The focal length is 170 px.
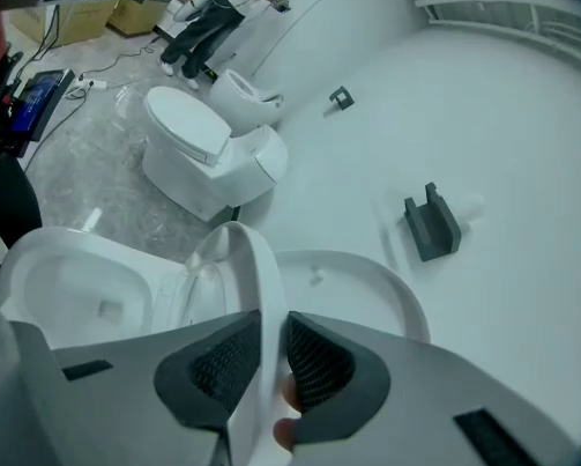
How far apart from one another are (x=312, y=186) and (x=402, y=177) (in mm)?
410

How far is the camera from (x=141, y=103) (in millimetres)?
747

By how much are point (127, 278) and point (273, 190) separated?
0.88 metres

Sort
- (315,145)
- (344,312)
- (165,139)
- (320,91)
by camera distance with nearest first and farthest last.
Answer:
(344,312)
(165,139)
(315,145)
(320,91)

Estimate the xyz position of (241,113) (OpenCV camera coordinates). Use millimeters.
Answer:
(-393, -998, 1250)

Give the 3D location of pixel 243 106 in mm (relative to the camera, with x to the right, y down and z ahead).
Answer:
(-373, -1031, 1202)

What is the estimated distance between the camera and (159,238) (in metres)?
0.76

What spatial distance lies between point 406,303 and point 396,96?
1107mm

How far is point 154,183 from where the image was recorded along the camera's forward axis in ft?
2.55

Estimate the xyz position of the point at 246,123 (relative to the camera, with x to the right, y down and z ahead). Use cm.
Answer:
(-37.0, -95.5, 133.1)

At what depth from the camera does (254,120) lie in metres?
1.33

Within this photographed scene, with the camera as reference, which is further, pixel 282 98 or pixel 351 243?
pixel 282 98

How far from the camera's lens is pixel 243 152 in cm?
79.0

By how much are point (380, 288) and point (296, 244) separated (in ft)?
1.51

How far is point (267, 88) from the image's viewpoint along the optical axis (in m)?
1.62

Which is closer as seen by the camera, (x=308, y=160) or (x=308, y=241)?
(x=308, y=241)

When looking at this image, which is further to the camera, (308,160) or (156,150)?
(308,160)

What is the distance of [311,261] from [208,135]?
709mm

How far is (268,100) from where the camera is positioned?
1.28m

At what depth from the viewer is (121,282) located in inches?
15.27

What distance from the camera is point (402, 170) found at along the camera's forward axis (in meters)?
0.56

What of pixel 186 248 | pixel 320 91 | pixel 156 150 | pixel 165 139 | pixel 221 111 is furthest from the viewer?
pixel 320 91

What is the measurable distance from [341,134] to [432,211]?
2.306 ft
